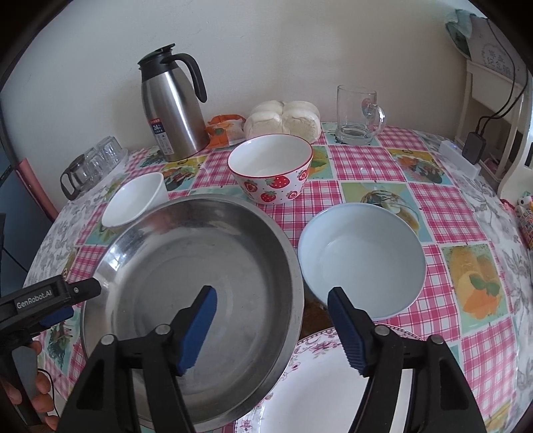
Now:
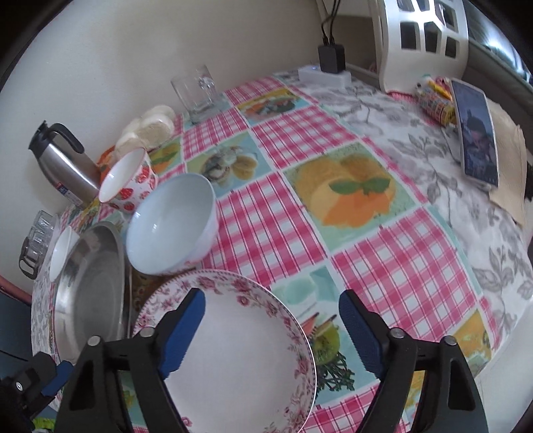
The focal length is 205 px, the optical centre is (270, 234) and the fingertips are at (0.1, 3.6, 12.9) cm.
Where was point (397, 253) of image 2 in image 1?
[492, 347]
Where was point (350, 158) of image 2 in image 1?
[482, 257]
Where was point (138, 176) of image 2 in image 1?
[302, 171]
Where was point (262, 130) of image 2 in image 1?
[419, 191]
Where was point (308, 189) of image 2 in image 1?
[457, 273]
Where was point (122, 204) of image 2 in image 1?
[264, 190]
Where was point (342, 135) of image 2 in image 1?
[477, 232]
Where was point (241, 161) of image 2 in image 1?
[404, 214]
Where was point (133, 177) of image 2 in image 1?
[298, 170]
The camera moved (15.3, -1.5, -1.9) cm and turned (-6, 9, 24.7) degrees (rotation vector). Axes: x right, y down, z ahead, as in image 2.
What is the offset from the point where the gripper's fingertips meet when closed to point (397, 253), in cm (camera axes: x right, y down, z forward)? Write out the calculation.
Match in image 1: (492, 347)
Lens distortion: too large to triangulate
Depth by eye ≈ 16.3 cm
Right of the camera ≈ 11.8 cm
Down from the camera ≈ 1.8 cm
From the fingertips = (right, down, depth) - fingertips = (11.8, 1.8, 16.3) - (0.1, 3.6, 12.9) = (11.7, -1.8, 3.4) cm
Between the fingers? no
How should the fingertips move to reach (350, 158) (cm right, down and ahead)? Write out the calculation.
Match in image 1: (482, 257)
Lens distortion: too large to triangulate
Depth by eye ≈ 22.6 cm
Right of the camera ≈ 9.9 cm
Down from the camera ≈ -9.5 cm
From the fingertips = (right, down, depth) - fingertips = (9.9, -9.5, 22.6) - (0.1, 3.6, 12.9) = (9.8, -13.1, 9.7) cm
Between the fingers? no
